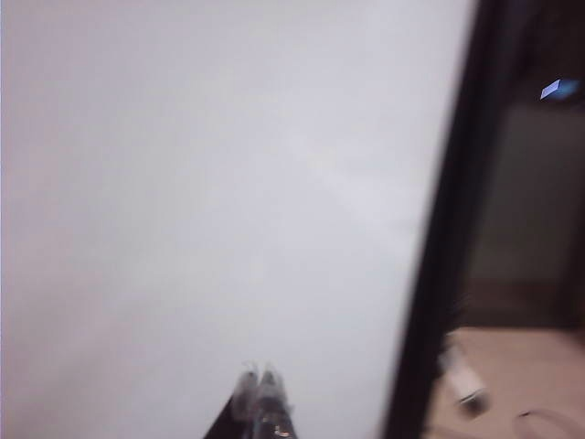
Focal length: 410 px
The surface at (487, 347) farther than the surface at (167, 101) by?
2119 mm
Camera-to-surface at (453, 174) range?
326 mm
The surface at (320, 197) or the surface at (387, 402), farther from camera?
the surface at (387, 402)
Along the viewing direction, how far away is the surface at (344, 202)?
331 mm
